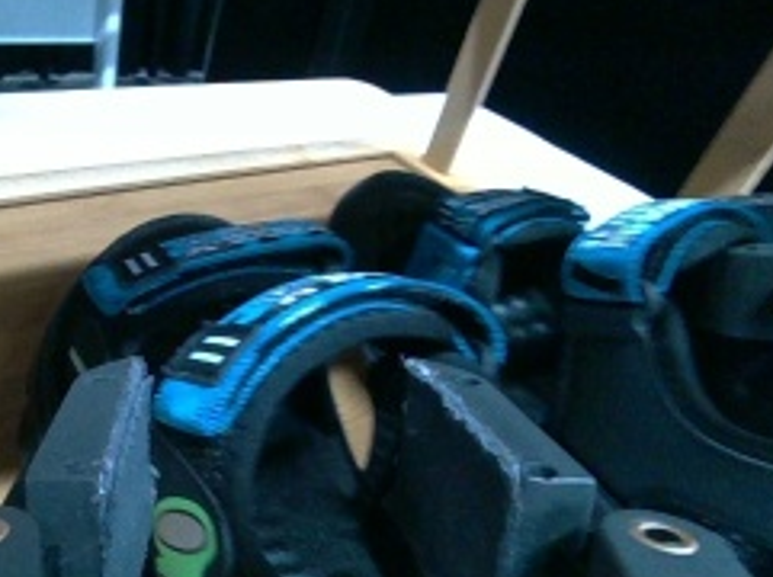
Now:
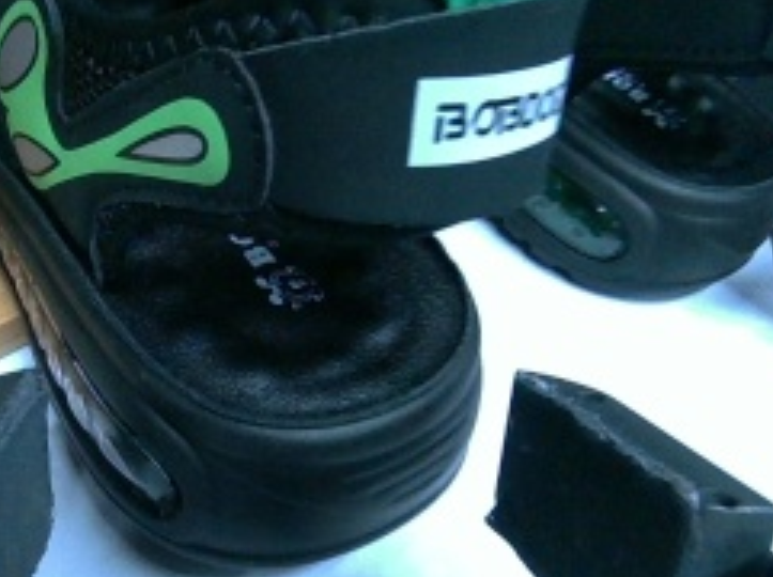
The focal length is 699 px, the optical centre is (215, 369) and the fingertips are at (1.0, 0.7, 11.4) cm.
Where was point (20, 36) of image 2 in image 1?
[186, 525]
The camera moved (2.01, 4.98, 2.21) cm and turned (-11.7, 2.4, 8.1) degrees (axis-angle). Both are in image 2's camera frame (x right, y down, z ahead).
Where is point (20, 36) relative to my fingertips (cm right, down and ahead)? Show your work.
Same point in image 1: (186, 525)
Lens distortion: small
Without the rotation = (186, 525) rotated by (11.7, -2.4, -8.1) degrees = (170, 385)
Disparity in y = 385 - 36 = 349 px
Pixels from centre = 385 - 369 = 16 px
Depth = (focal length · move down - pixels from centre · move ahead) / disparity = (699 · 4.98 - 16 · 2.21) / 349 = (3481.02 - 35.36) / 349 = 3445.66 / 349 = 9.9 cm
Right of the camera = (x - centre x) · depth / focal length = (20 - 215) · 9.9 / 699 = -2.8 cm
Down from the camera = (y - centre y) · depth / focal length = (36 - 369) · 9.9 / 699 = -4.7 cm
From the fingertips = (right, down, depth) - fingertips = (-2.8, -4.7, 9.9) - (1.0, 0.7, 11.4) = (-3.8, -5.4, -1.5) cm
If I closed now, would that point be between the fingertips? no
